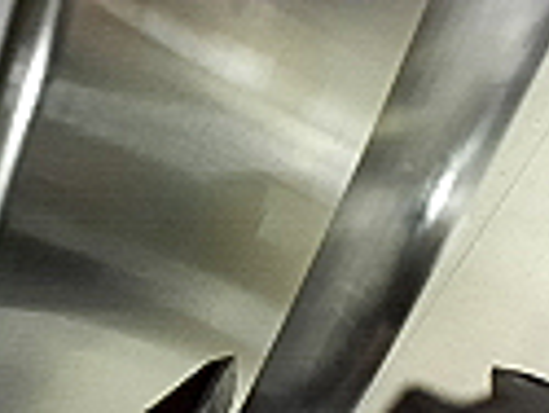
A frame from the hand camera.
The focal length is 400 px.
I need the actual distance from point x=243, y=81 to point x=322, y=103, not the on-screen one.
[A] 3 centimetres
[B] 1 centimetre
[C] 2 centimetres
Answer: A
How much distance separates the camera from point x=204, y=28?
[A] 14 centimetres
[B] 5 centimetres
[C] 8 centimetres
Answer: A
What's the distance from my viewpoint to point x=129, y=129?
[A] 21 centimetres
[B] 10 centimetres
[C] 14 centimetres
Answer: C
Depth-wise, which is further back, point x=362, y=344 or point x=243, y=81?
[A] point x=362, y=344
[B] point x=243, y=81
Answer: A
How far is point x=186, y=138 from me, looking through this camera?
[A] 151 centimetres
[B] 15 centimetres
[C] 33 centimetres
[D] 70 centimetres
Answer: B
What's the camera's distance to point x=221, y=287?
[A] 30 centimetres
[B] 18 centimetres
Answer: B
